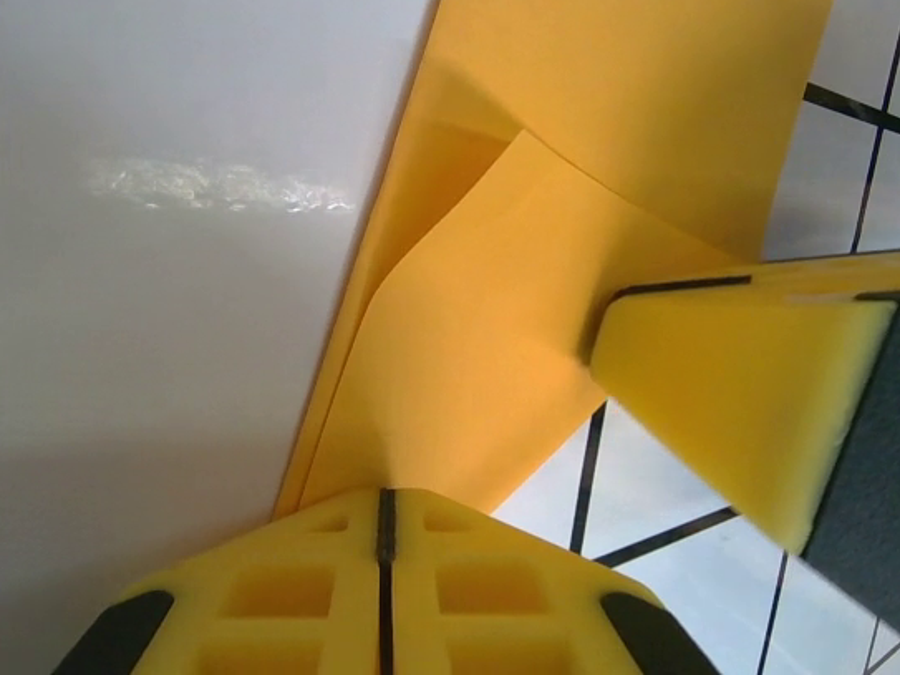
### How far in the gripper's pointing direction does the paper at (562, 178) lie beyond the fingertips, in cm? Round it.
3 cm.

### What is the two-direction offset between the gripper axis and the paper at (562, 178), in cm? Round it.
3 cm to the right, 4 cm up.

